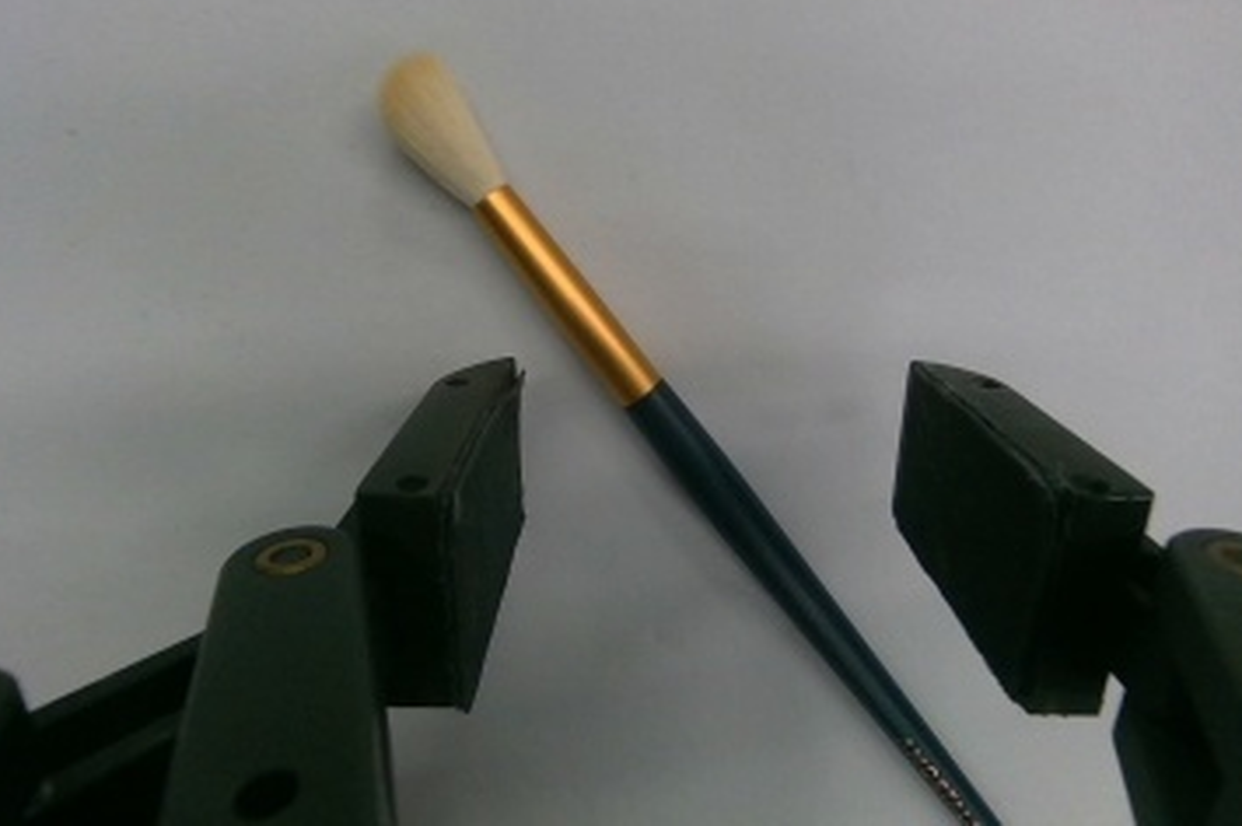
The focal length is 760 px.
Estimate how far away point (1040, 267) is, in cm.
13.0
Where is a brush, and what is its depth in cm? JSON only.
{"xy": [421, 99], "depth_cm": 10.5}
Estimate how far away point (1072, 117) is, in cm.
12.9
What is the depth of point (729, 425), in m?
0.12
